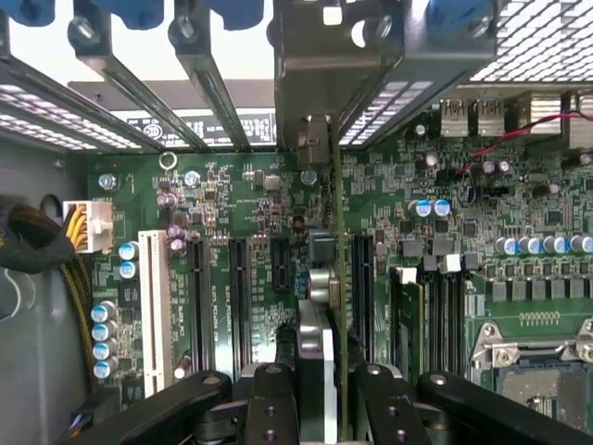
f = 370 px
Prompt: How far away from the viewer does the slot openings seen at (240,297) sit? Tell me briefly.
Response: The slot openings seen at (240,297) appears at a camera distance of 0.183 meters.

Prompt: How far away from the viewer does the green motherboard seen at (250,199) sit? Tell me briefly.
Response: The green motherboard seen at (250,199) appears at a camera distance of 0.183 meters.

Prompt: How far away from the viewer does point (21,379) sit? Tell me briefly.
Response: Point (21,379) appears at a camera distance of 0.142 meters.

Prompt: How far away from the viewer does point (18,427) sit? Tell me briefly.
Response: Point (18,427) appears at a camera distance of 0.140 meters.

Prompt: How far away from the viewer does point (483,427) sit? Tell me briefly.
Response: Point (483,427) appears at a camera distance of 0.083 meters.

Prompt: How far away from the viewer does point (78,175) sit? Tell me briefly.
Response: Point (78,175) appears at a camera distance of 0.180 meters.

